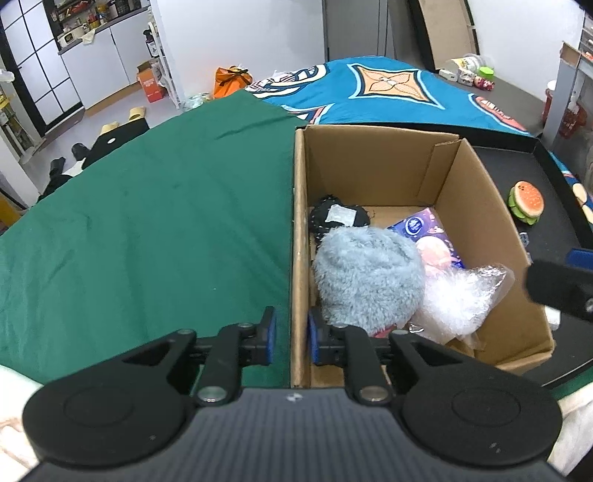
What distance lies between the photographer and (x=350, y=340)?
9.0 centimetres

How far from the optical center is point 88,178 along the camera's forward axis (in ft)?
1.325

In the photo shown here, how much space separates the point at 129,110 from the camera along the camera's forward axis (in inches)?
63.32

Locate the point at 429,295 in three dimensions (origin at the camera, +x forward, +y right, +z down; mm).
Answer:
(161, 88, 31)

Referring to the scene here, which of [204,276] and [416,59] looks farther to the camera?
[416,59]

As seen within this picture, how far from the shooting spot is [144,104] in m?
1.607

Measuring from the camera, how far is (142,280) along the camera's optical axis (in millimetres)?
271

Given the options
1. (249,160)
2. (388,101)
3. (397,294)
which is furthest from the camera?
(388,101)

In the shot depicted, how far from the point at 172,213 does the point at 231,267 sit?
12.3 centimetres

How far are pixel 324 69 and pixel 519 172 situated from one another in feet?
1.474

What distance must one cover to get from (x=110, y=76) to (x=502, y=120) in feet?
8.672

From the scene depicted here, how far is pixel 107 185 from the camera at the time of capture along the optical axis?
382 millimetres

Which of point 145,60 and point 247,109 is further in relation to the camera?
point 145,60

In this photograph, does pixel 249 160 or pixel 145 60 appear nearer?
pixel 249 160

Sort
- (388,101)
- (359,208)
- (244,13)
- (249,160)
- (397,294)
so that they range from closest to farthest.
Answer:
(397,294)
(359,208)
(249,160)
(388,101)
(244,13)

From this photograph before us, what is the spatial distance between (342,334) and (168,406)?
69mm

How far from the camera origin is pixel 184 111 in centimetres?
117.6

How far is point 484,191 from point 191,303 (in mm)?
276

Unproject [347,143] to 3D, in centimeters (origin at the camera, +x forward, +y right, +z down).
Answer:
(21.7, 4.6, -8.7)

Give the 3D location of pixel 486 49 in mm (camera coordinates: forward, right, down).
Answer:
(604, 693, -708)

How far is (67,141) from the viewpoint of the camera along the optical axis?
1.623 m

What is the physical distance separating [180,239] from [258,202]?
0.100 meters

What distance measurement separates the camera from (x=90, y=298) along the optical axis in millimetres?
264
